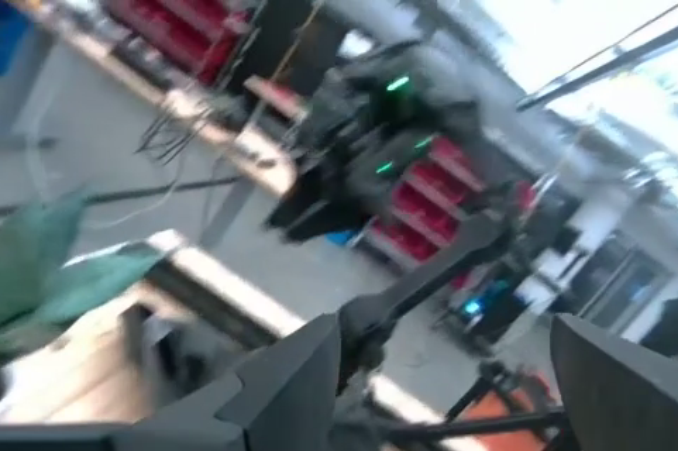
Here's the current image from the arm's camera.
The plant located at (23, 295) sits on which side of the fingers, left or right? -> left
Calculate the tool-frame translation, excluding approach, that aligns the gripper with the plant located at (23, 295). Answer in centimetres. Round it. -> left: 27, down: 7
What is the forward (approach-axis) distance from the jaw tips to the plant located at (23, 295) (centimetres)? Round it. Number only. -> 18
